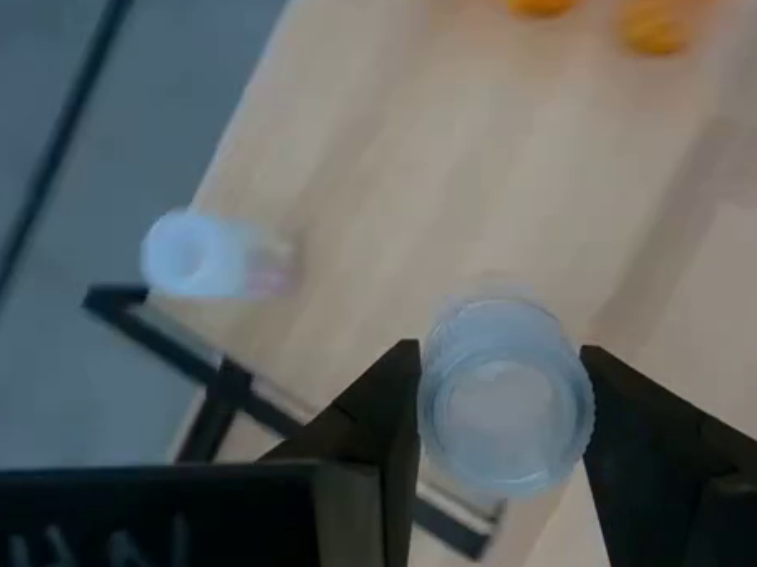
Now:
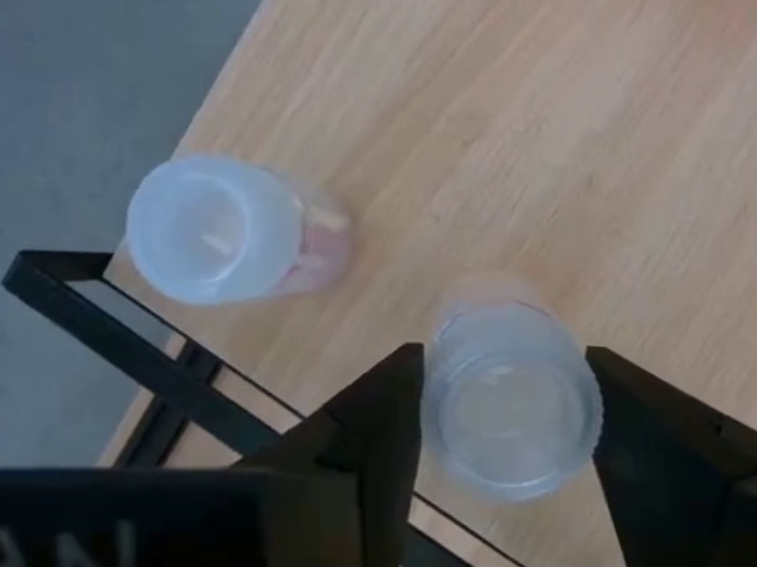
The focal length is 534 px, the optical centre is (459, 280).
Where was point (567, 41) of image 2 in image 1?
[429, 110]
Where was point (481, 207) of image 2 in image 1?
[385, 228]
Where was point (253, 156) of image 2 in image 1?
[237, 213]
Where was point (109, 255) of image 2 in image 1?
[147, 289]
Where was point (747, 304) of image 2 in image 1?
[573, 274]
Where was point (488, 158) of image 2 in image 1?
[386, 194]
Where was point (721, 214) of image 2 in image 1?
[546, 212]
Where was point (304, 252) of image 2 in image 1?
[254, 264]
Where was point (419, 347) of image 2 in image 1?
on the gripper
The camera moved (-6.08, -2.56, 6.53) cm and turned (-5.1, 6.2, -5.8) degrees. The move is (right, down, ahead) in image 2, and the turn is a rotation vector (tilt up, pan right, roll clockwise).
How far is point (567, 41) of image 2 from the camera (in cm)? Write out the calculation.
In image 1: (429, 110)
Lens distortion: small
Corrected for the turn = (429, 110) rotated by (5.1, -6.2, 5.8) degrees = (389, 49)
Shift in x = 389 - 567 = -178 px
Pixels from centre = 389 - 459 = -70 px
Depth = (focal length * move right - pixels from centre * move ahead) / shift = (534 * (-6.08) - (-70) * 6.53) / (-178) = (-3246.72 - (-457.1)) / (-178) = -2789.62 / (-178) = 15.7 cm
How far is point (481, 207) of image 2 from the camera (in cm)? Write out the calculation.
In image 1: (385, 228)
Lens distortion: small
Corrected for the turn = (385, 228) rotated by (5.1, -6.2, 5.8) degrees = (332, 167)
Shift in x = 332 - 481 = -149 px
Pixels from centre = 332 - 459 = -127 px
Depth = (focal length * move right - pixels from centre * move ahead) / shift = (534 * (-6.08) - (-127) * 6.53) / (-149) = (-3246.72 - (-829.31)) / (-149) = -2417.41 / (-149) = 16.2 cm
